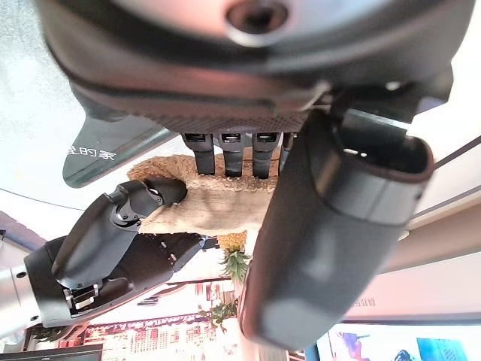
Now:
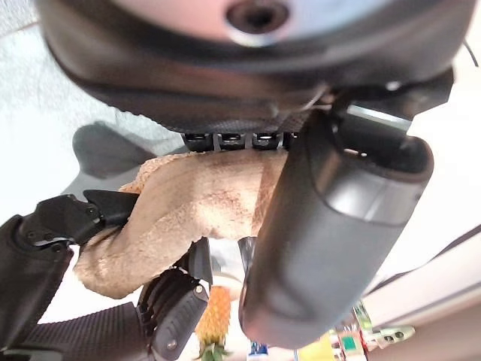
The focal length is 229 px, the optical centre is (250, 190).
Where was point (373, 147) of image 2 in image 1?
on the gripper
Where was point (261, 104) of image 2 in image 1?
on the gripper
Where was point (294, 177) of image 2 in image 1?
on the gripper
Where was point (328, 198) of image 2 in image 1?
moved
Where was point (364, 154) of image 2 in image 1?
on the gripper
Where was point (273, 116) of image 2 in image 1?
on the gripper
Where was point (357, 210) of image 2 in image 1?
moved
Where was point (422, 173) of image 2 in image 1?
on the gripper
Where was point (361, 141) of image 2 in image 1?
on the gripper
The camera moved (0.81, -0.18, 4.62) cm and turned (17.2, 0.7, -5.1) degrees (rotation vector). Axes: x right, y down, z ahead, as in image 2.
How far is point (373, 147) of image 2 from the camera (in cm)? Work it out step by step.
Match in image 1: it moves with the camera, so can't triangulate
Estimated depth ≈ 6.1 cm
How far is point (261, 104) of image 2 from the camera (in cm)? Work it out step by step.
Match in image 1: it moves with the camera, so can't triangulate
Estimated depth ≈ 6.2 cm
